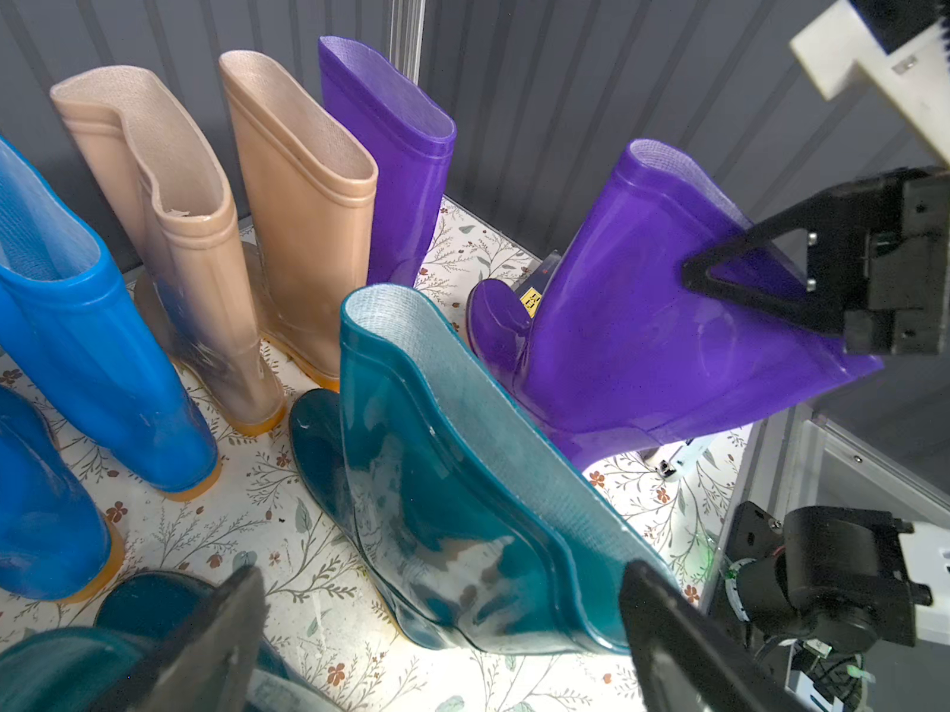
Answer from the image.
[INFO] the purple boot @ 370,97 left-right relation to gripper: left
[INFO] end effector to the purple boot @ 370,97 axial (m): 0.286
